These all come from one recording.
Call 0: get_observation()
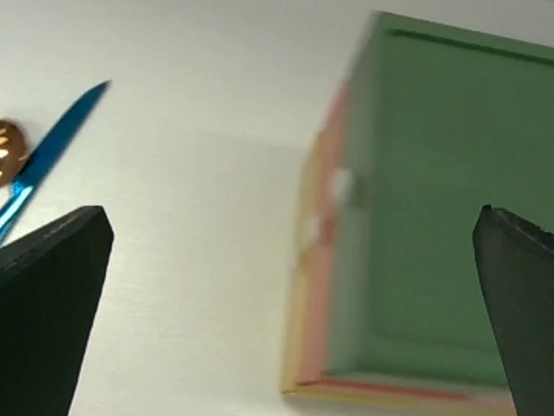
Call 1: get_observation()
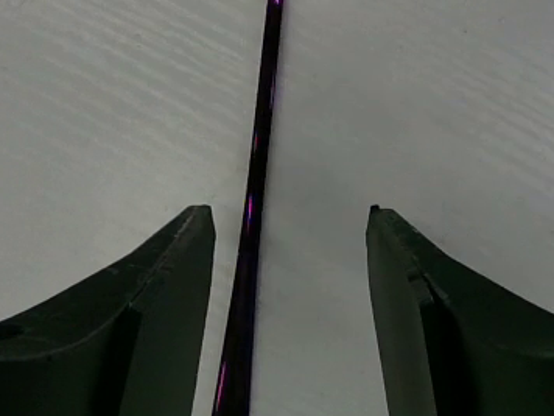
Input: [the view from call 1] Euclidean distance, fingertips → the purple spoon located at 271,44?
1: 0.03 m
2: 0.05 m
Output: 2
